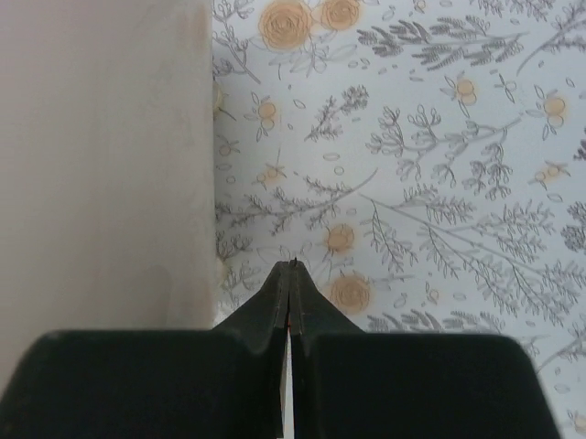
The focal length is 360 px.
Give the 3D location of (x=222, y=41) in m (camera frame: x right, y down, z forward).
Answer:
(-0.053, -0.138, 0.270)

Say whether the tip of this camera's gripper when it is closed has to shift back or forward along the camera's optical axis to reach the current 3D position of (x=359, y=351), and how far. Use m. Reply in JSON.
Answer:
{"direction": "back", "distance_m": 0.117}

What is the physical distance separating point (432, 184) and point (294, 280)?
16.5 cm

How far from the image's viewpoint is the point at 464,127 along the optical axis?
0.799 ft

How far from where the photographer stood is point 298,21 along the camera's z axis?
0.862ft

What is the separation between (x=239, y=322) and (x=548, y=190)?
0.787ft

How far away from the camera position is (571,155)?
0.766ft

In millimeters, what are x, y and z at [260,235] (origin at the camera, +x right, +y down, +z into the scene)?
(-24, 9, 261)

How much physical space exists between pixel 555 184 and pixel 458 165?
0.206ft

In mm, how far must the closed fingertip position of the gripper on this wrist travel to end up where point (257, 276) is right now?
115

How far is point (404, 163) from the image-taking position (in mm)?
248

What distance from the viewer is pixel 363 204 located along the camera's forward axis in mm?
251

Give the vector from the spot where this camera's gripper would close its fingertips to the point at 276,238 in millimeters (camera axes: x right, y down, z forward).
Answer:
(-11, -9, 110)

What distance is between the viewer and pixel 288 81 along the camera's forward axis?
0.859 feet

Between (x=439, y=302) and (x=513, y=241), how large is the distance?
6.3 cm

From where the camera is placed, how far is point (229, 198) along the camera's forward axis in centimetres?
26.5

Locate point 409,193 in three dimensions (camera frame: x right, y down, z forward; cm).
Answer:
(8.0, -2.1, 24.7)

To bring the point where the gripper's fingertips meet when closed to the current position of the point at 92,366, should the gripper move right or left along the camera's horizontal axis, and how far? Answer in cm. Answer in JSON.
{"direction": "left", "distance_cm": 1.7}

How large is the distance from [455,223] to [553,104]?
101 mm

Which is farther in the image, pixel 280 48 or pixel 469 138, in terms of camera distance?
pixel 280 48

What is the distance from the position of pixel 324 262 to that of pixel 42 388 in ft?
0.747

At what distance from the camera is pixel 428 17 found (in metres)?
0.250

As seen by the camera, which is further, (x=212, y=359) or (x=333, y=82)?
(x=333, y=82)

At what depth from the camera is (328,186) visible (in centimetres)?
25.5
